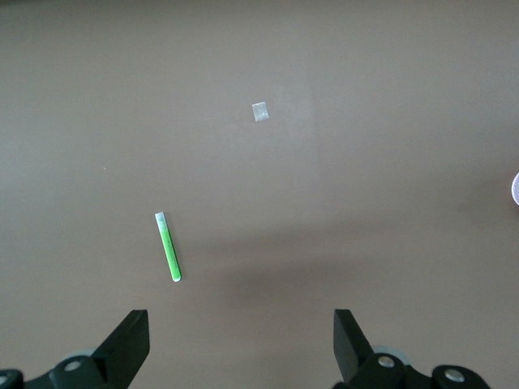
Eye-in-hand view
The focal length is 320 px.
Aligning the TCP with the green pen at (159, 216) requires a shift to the left.
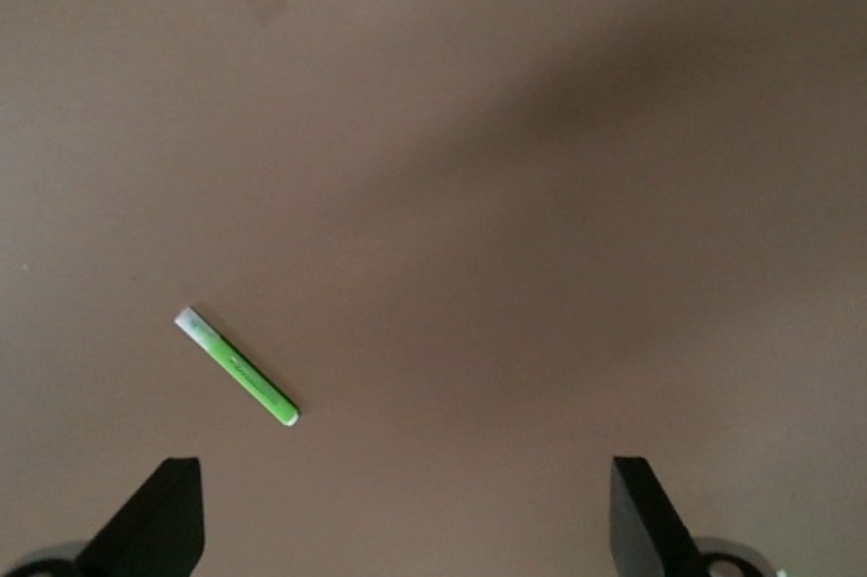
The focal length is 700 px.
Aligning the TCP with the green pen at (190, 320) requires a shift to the left.
